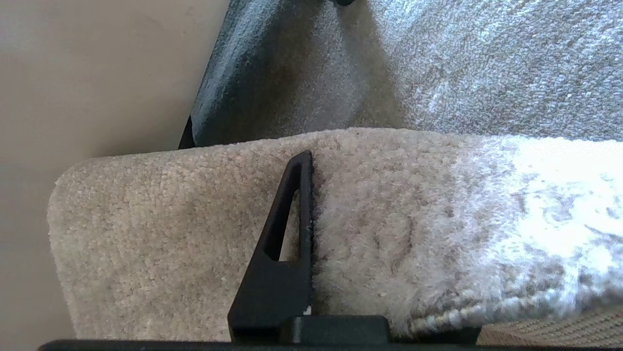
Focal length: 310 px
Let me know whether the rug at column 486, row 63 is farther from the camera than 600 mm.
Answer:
No
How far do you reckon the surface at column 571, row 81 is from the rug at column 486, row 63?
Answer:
~61 mm
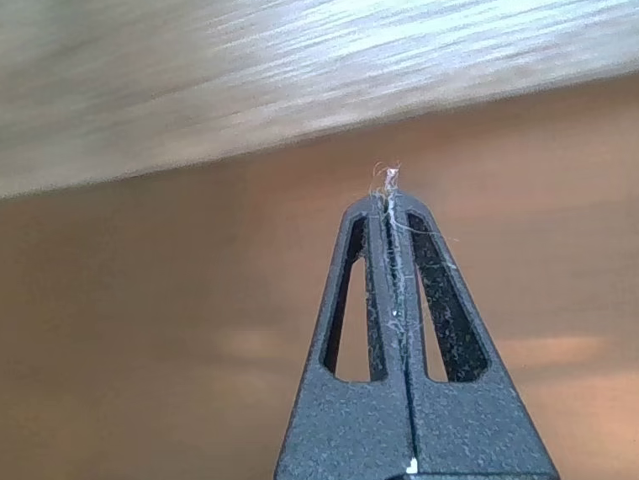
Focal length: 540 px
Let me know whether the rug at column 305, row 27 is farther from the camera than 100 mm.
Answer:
Yes
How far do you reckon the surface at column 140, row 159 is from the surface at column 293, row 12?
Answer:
~129 mm
